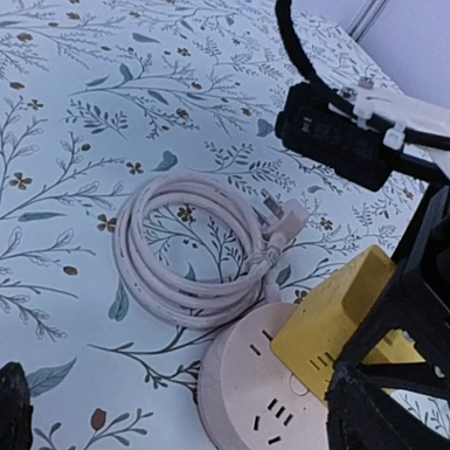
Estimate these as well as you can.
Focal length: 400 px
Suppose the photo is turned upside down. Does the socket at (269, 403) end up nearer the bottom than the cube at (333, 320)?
no
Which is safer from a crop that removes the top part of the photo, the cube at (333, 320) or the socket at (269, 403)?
the socket
